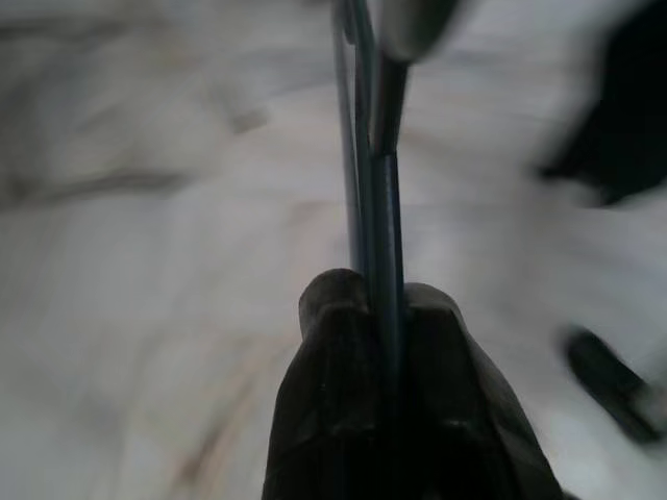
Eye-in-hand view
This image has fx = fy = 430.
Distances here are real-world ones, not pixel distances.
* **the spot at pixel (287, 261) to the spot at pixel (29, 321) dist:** 52.2 cm
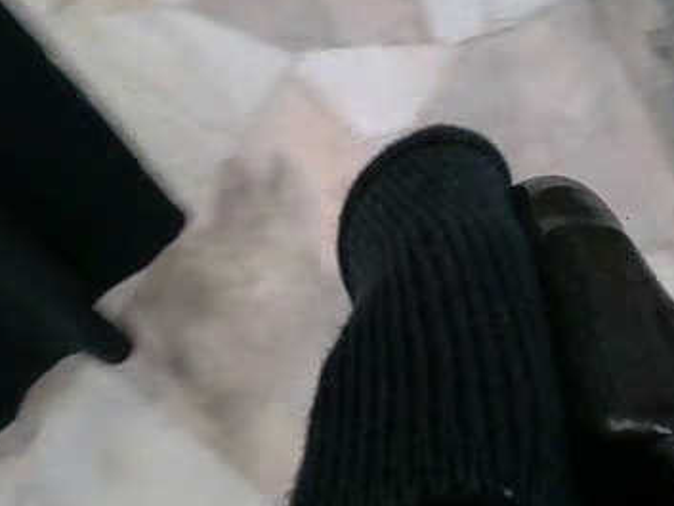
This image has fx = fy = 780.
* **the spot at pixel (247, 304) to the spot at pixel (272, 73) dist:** 28.0 cm
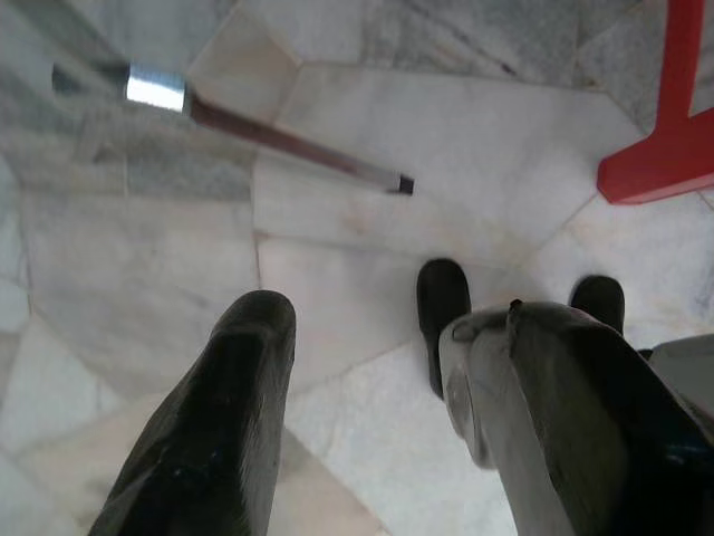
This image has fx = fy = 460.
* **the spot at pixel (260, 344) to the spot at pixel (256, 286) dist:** 57.2 cm
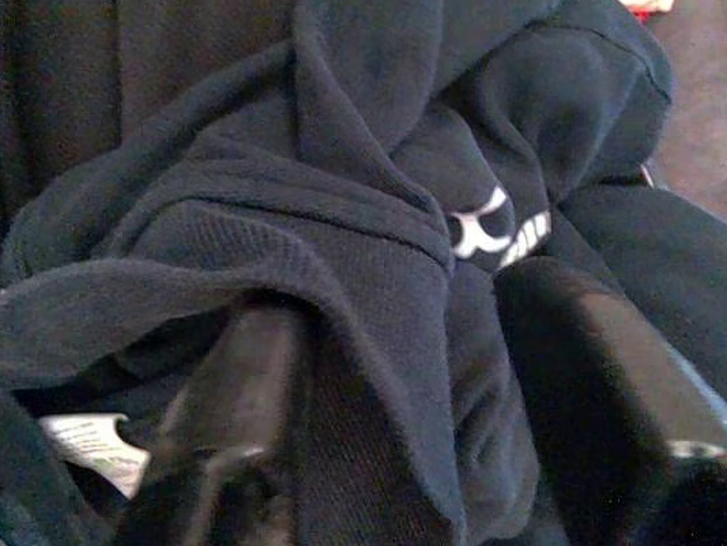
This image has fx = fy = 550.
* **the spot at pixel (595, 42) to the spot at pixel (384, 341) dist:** 14.0 cm
